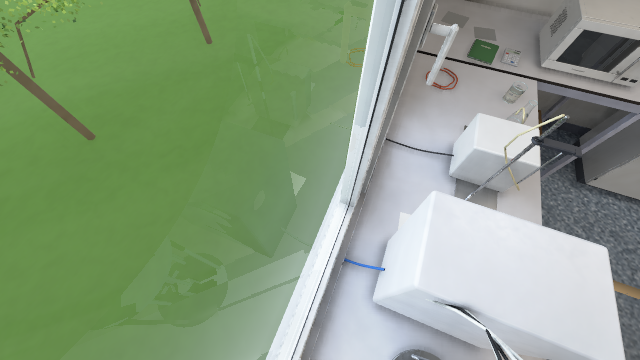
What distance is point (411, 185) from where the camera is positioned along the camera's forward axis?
1135mm

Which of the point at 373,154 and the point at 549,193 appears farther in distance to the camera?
the point at 549,193

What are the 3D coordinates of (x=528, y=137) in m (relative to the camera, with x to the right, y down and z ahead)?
(0.816, -0.166, 0.980)

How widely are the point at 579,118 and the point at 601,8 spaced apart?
1381 mm

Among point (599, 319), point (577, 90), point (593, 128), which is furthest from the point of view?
point (593, 128)

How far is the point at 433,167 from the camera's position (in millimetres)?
1182

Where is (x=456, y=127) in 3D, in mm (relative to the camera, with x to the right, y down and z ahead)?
(710, -273, 1302)

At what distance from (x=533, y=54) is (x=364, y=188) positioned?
5.158 ft

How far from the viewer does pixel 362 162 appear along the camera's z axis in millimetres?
695

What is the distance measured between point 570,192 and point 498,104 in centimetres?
146.0

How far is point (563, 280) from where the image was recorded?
20.01 inches

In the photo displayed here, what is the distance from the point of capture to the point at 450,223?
0.566m

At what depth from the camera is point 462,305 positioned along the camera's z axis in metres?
0.488

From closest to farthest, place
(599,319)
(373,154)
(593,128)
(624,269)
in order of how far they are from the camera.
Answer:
1. (599,319)
2. (373,154)
3. (624,269)
4. (593,128)

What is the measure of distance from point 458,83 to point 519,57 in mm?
484

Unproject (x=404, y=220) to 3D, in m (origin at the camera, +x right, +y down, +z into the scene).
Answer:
(0.355, 0.170, 1.053)

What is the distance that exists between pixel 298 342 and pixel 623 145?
2689mm

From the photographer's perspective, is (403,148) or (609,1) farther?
(609,1)

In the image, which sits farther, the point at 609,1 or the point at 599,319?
the point at 609,1

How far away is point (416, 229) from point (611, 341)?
0.378m

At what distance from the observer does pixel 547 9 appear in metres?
1.790

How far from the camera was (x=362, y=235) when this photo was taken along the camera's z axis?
3.350ft

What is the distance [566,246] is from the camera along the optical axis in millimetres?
542
